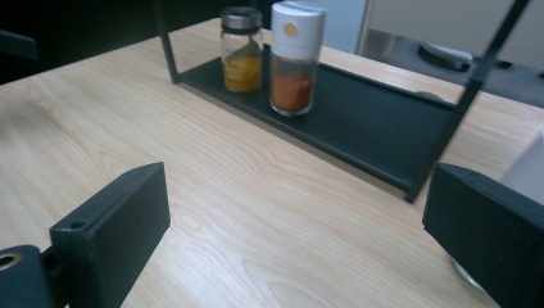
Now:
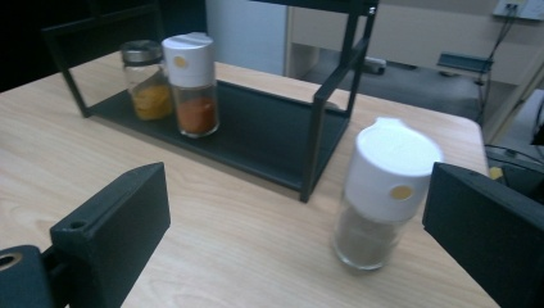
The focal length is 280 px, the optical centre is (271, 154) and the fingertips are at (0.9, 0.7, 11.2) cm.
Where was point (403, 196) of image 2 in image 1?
out of view
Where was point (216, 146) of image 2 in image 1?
[309, 128]
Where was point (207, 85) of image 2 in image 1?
[312, 59]
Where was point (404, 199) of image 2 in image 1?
out of view
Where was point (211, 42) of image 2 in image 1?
[324, 11]
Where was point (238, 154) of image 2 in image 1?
[331, 139]
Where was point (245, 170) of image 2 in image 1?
[340, 157]
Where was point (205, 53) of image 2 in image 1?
[318, 22]
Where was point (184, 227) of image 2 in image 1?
[276, 210]
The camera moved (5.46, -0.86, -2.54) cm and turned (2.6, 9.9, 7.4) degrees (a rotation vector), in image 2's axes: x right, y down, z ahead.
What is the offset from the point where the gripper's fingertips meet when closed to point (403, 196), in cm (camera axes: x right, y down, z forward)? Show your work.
Same point in image 1: out of view, so can't triangulate
Depth ≈ 17.5 cm
Right of the camera = (x - centre x) × depth / focal length = (403 - 271) × 17.5 / 280 = 8.2 cm
Down from the camera = (y - centre y) × depth / focal length = (196 - 154) × 17.5 / 280 = 2.6 cm
Offset = (right, down, depth) - fingertips = (8.2, 2.6, 17.5) - (0.9, 0.7, 11.2) = (7.3, 1.9, 6.3) cm
Would the fingertips close on that exact spot? no
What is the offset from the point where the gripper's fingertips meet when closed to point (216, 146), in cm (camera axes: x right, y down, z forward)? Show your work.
Same point in image 1: (309, 128)
Lens distortion: small
Without the rotation = (309, 128) rotated by (-2.6, -9.9, -7.4) degrees = (258, 139)
Shift in x = 258 - 216 = 42 px
Pixels from centre = 258 - 271 = -13 px
Depth = (focal length × move right - pixels from centre × move ahead) / shift = (280 × 5.46 - (-13) × (-2.54)) / 42 = (1528.8 - 33.02) / 42 = 1495.78 / 42 = 35.6 cm
Right of the camera = (x - centre x) × depth / focal length = (216 - 271) × 35.6 / 280 = -7.0 cm
Down from the camera = (y - centre y) × depth / focal length = (146 - 154) × 35.6 / 280 = -1.0 cm
Offset = (right, down, depth) - fingertips = (-7.0, -1.0, 35.6) - (0.9, 0.7, 11.2) = (-7.9, -1.7, 24.4) cm
Would the fingertips close on that exact spot? no
